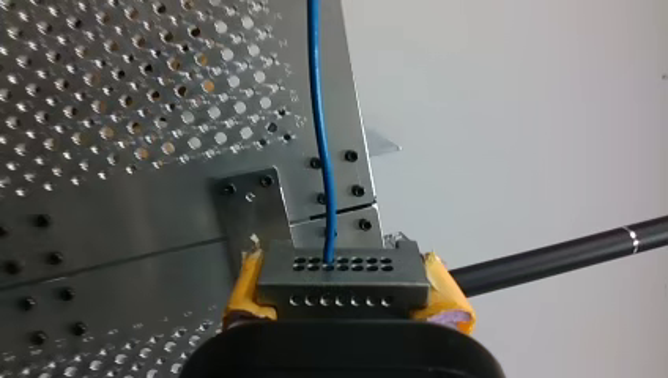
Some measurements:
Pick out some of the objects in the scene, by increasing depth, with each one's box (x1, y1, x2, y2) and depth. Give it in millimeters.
1. perforated metal panel: [0, 0, 381, 378]; 357 mm
2. black pole: [451, 216, 668, 298]; 465 mm

